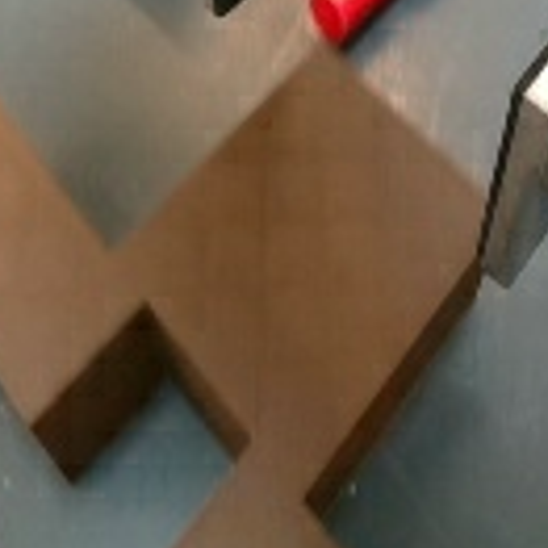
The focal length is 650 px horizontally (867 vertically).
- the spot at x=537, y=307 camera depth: 17.3 cm.
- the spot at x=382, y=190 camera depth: 15.3 cm.
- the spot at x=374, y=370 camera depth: 13.6 cm.
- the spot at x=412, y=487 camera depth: 15.7 cm.
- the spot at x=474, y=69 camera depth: 20.6 cm.
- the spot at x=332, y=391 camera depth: 13.5 cm.
